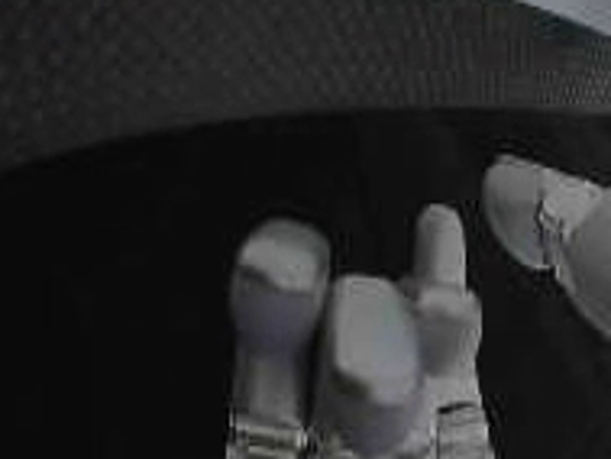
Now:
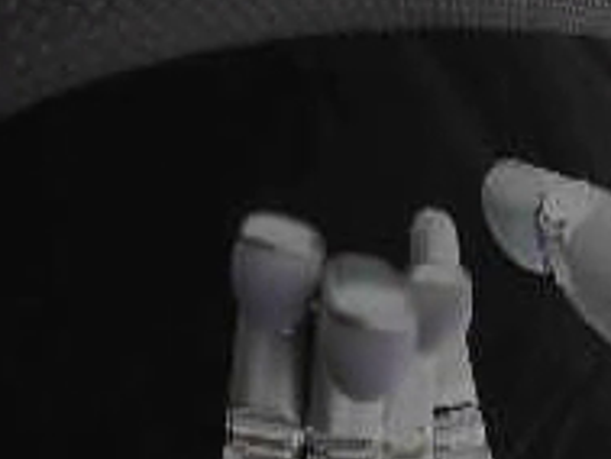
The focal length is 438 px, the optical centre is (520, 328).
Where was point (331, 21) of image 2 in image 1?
[342, 99]
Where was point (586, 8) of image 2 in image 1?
[591, 89]
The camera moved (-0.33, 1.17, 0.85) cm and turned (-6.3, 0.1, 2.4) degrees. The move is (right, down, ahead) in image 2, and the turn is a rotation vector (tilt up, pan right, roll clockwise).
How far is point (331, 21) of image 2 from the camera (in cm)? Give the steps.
Match in image 1: (342, 99)
Lens distortion: too large to triangulate
Depth by eye ≈ 22.0 cm
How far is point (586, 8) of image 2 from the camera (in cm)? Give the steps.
Match in image 1: (591, 89)
Lens distortion: too large to triangulate
Depth by eye ≈ 39.8 cm
